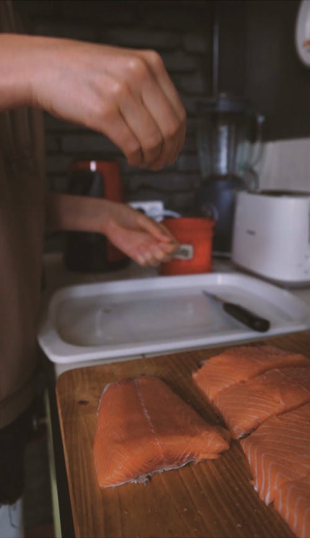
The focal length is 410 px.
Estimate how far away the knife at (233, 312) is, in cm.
90.6
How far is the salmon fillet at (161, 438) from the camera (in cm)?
53.9
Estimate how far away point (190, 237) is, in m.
1.290
